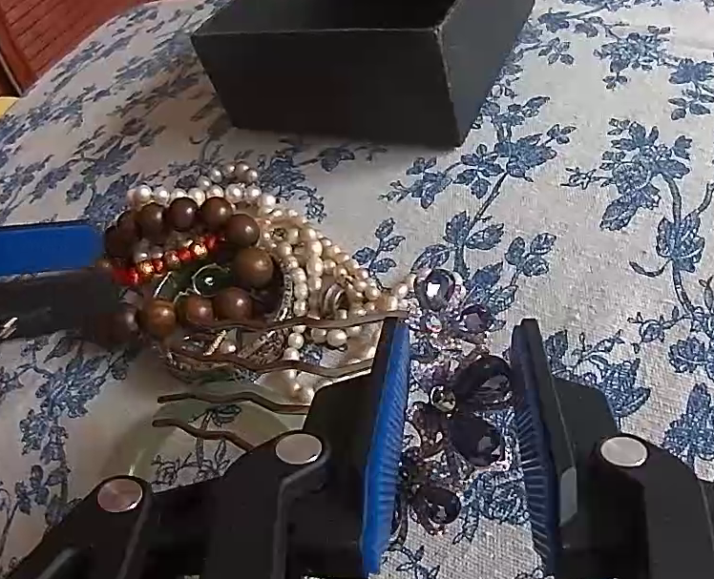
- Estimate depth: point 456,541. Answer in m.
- 0.144 metres or so.
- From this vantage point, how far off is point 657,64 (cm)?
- Approximately 23.1 centimetres.
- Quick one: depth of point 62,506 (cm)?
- 18.4 centimetres, roughly.
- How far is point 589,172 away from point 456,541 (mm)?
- Best guess: 141 millimetres.
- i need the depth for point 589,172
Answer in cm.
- About 20.5 centimetres from the camera.
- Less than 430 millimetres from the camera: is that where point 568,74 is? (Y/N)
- Y
